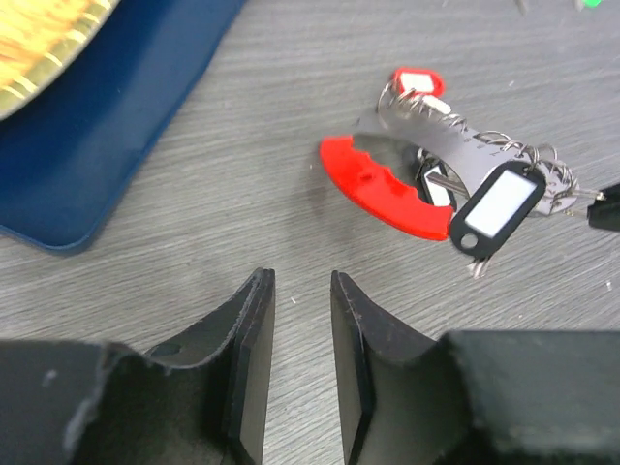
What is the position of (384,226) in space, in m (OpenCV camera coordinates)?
(0.048, -0.005, 0.252)

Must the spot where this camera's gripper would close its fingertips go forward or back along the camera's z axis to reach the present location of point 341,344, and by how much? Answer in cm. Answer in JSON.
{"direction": "back", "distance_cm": 3.7}

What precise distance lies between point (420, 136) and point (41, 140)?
21.4 centimetres

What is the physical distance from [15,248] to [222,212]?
99 millimetres

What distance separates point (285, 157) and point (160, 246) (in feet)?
0.30

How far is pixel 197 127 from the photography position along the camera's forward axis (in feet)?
0.72

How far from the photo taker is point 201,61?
0.23 m

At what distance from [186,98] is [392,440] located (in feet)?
0.70

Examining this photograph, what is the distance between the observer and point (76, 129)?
0.640ft

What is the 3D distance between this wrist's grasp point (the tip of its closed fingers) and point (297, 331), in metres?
0.08

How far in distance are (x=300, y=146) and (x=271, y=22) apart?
91mm

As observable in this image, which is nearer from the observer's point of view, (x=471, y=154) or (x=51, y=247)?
(x=51, y=247)

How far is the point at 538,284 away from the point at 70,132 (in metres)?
0.33

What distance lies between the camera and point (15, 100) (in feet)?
0.51

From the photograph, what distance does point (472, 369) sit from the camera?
3.4cm

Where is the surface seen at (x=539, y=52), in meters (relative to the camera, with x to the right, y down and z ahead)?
(0.217, -0.172, 0.357)

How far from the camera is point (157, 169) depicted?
20.7 centimetres

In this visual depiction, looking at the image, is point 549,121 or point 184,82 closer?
point 184,82

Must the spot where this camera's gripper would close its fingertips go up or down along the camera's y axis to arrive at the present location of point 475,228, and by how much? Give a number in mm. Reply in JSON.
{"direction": "up", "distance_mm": 21}

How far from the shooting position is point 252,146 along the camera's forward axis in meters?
0.23

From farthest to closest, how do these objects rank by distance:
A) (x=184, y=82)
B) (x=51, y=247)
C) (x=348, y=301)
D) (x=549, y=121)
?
(x=549, y=121)
(x=184, y=82)
(x=51, y=247)
(x=348, y=301)

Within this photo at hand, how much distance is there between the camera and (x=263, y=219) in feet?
0.73

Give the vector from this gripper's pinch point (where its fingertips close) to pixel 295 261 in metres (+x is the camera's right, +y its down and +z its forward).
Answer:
(-0.005, -0.003, 0.075)

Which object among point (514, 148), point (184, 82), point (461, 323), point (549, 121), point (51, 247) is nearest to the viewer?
point (51, 247)

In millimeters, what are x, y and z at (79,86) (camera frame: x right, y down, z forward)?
(-123, -79, 200)

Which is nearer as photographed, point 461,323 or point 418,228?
point 418,228

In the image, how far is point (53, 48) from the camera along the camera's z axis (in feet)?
0.55
